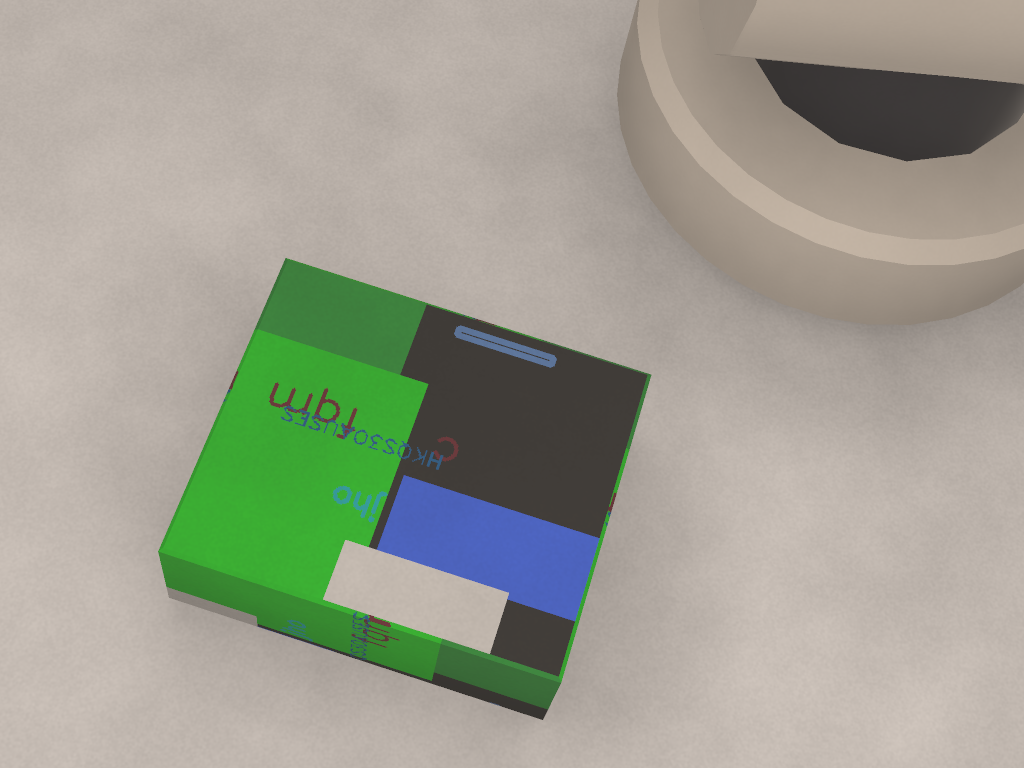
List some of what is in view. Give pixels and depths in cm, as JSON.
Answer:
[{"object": "box", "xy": [407, 488], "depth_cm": 31.4}]

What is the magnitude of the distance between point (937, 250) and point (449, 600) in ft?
0.433

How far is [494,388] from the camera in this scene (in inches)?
12.83

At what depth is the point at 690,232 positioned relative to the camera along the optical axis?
1.221 feet

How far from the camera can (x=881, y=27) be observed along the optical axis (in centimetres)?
30.0

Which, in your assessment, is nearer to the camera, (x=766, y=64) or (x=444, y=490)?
(x=444, y=490)

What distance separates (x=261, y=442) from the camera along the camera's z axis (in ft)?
1.033

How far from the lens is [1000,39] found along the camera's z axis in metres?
0.302

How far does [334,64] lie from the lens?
1.286ft

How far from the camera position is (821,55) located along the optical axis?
31.2 centimetres

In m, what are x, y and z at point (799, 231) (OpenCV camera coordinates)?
(0.062, -0.033, 0.347)

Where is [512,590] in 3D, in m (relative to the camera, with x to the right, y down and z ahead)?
(0.000, 0.039, 0.307)

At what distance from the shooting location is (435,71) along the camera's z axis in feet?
1.295

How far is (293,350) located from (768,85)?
0.123m

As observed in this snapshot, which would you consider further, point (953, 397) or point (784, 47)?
point (953, 397)

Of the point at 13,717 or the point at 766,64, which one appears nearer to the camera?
the point at 13,717

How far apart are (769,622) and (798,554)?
17 millimetres

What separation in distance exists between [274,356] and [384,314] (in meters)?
0.024
